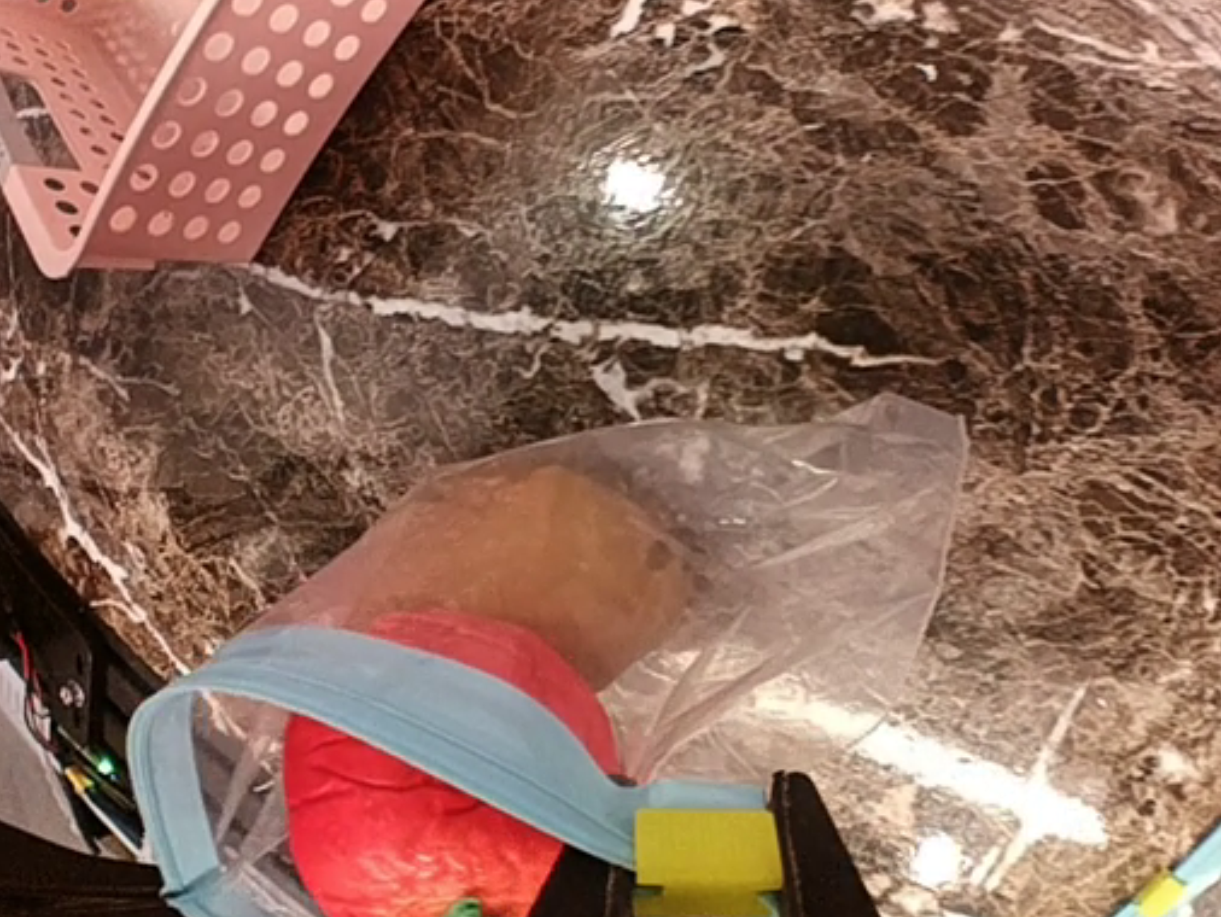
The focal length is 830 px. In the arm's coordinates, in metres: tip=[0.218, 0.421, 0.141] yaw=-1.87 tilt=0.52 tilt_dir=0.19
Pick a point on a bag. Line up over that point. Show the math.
Bag: at (727, 580)
Spot straight below the gripper: (704, 809)
Error right in the image ≈ -0.028 m (as if seen from straight overhead; perspective puts the point's pixel right of the landing spot)
Error up in the image ≈ 0.001 m
Image right, in the arm's axes = (cos(yaw), sin(yaw)) = (cos(-1.87), sin(-1.87)) = (-0.295, -0.956)
Image up, in the arm's axes = (-sin(yaw), cos(yaw)) = (0.956, -0.295)
Move = error right · image right + error up · image up = -0.028 · (-0.295, -0.956) + 0.001 · (0.956, -0.295) = (0.009, 0.026) m
Target = tip + move = (0.218, 0.421) + (0.009, 0.026) = (0.227, 0.447) m
Length of the move = √(0.009² + 0.026²) = 0.028 m
Lined up before moving (within 0.02 m)? 0.028 ≥ 0.02, so no
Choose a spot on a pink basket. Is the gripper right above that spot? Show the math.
Pink basket: at (153, 121)
Spot straight below the gripper: (704, 809)
Error right in the image ≈ -0.169 m
Error up in the image ≈ 0.128 m
Image right, in the arm's axes = (cos(yaw), sin(yaw)) = (cos(-1.87), sin(-1.87)) = (-0.295, -0.956)
Image up, in the arm's axes = (-sin(yaw), cos(yaw)) = (0.956, -0.295)
Move = error right · image right + error up · image up = -0.169 · (-0.295, -0.956) + 0.128 · (0.956, -0.295) = (0.172, 0.124) m
Target = tip + move = (0.218, 0.421) + (0.172, 0.124) = (0.390, 0.545) m
Length of the move = √(0.172² + 0.124²) = 0.212 m
Lined up (within 0.02 m)? 0.212 ≥ 0.02, so no
